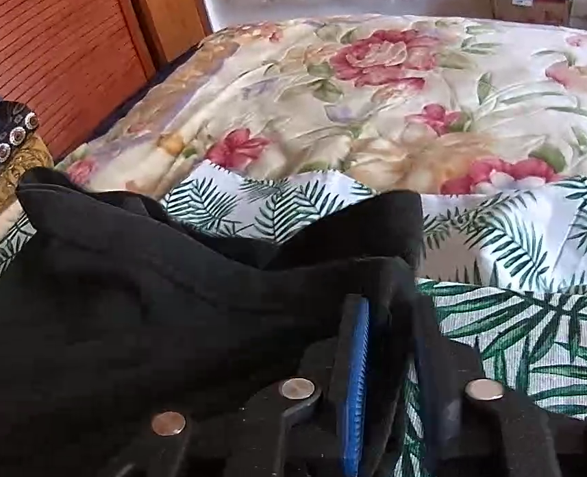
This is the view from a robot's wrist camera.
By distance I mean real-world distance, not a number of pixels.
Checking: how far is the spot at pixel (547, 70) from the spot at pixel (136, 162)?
Looks like 35.5 inches.
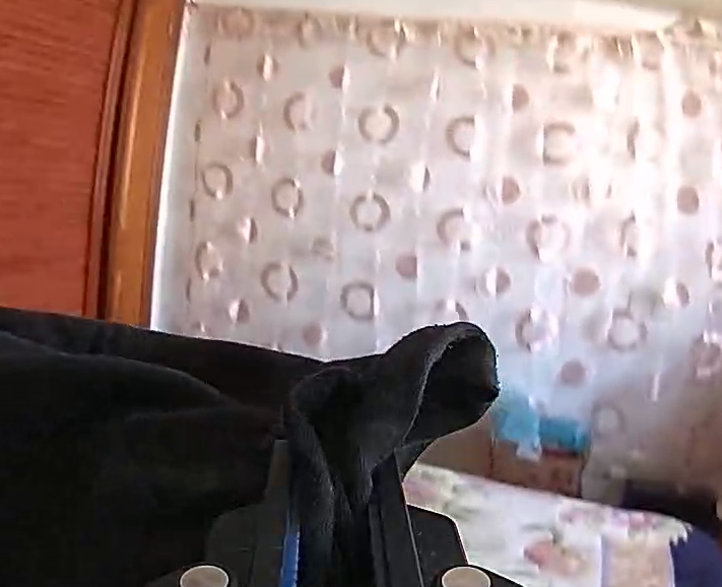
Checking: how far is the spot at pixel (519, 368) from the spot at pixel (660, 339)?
Looks like 19.4 inches.
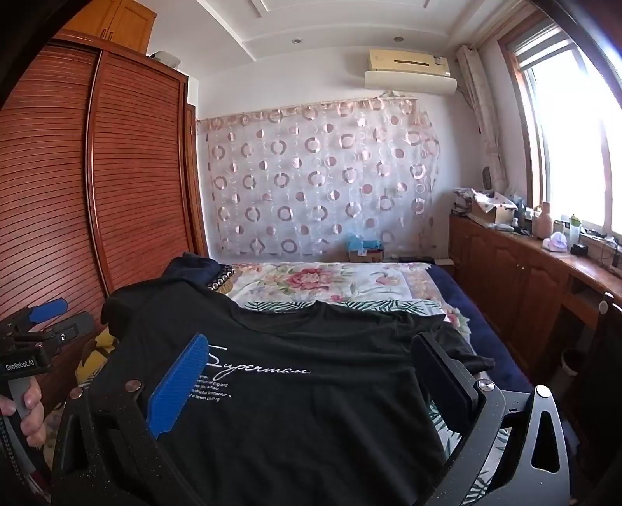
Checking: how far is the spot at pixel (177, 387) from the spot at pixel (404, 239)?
Looks like 85.8 inches.
